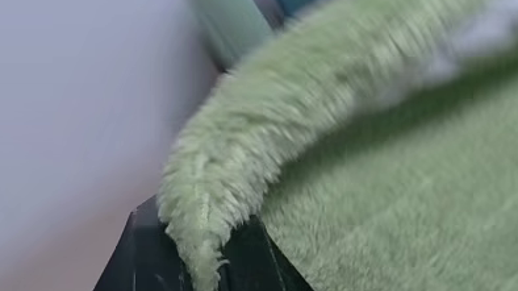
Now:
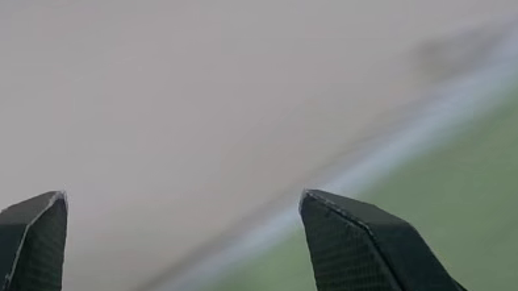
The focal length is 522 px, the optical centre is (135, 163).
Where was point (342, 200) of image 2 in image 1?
on the gripper
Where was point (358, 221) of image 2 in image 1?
on the gripper
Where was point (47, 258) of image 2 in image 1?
on the gripper
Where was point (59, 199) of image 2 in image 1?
on the gripper
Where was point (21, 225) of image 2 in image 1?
on the gripper
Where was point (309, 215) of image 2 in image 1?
on the gripper
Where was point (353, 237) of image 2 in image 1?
on the gripper
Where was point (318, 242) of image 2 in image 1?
on the gripper
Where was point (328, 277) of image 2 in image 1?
on the gripper
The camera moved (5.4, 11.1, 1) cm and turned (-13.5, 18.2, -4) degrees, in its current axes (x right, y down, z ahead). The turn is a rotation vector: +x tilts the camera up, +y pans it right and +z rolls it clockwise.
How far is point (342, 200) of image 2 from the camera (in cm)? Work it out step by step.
Same point in image 1: it moves with the camera, so can't triangulate
Depth ≈ 9.0 cm
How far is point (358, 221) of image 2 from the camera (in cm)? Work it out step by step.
Same point in image 1: it moves with the camera, so can't triangulate
Depth ≈ 7.8 cm
